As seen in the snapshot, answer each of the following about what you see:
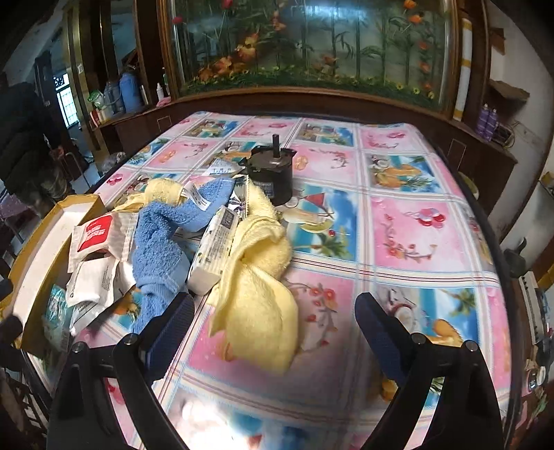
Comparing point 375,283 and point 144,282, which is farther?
point 375,283

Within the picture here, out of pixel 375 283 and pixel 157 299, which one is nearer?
pixel 157 299

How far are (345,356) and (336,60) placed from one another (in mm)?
1355

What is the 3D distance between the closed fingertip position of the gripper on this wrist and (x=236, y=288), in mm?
37

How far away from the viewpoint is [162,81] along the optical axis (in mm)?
1111

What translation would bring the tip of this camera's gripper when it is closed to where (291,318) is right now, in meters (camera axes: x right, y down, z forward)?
(0.010, 0.023, 0.015)

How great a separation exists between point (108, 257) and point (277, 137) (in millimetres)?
251

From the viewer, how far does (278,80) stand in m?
1.048

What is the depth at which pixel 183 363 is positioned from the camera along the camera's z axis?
14.9 centimetres

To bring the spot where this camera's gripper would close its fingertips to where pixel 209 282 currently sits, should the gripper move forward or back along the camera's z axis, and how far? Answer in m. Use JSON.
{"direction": "forward", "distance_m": 0.040}

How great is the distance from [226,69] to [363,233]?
1356mm

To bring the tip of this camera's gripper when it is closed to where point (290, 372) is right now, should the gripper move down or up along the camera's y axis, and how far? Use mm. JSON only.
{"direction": "down", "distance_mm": 74}

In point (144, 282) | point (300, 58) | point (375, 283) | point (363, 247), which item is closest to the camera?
point (144, 282)

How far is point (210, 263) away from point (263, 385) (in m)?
0.108

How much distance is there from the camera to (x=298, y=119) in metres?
0.526

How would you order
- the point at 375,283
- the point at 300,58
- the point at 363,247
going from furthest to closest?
1. the point at 300,58
2. the point at 363,247
3. the point at 375,283

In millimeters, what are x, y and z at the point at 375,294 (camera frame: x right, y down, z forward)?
(98, 58, 186)

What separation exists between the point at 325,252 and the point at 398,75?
131.0 centimetres

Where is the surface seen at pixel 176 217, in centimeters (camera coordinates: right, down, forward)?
(-9.7, -1.7, 19.4)

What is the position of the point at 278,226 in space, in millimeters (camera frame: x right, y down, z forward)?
(3, -7, 181)

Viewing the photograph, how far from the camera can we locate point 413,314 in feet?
0.539

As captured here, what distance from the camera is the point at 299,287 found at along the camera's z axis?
0.200m

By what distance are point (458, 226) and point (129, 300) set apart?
0.425 metres

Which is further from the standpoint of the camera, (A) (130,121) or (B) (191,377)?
(A) (130,121)

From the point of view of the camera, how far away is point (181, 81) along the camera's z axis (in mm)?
1124

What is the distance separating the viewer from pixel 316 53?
0.883 metres

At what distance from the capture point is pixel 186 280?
177 millimetres
